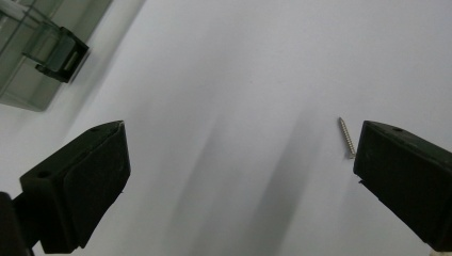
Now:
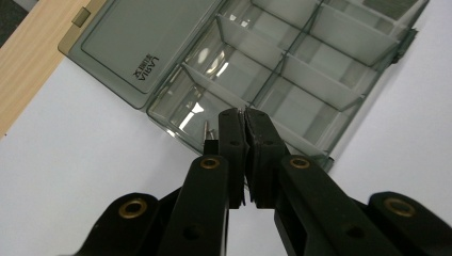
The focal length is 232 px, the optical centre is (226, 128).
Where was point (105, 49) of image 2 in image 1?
out of view
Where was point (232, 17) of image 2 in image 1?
out of view
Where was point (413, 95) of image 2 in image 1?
out of view
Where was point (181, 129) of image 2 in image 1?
out of view
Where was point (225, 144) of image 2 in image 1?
on the gripper
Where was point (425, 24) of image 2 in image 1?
out of view
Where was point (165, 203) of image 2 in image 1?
on the gripper
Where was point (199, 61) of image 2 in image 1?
out of view
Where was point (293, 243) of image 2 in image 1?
on the gripper
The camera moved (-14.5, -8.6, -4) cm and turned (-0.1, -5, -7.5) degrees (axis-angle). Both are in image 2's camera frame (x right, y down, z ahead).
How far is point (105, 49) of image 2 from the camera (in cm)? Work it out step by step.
Same point in image 1: out of view, so can't triangulate
Estimated depth ≈ 22.9 cm
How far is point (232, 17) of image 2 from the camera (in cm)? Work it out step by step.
Same point in image 1: out of view, so can't triangulate
Estimated depth ≈ 22.4 cm
